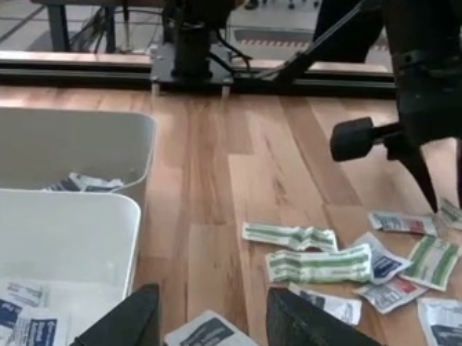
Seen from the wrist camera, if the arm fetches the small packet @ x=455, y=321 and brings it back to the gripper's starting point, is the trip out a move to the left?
No
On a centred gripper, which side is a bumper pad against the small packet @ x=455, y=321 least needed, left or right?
Left
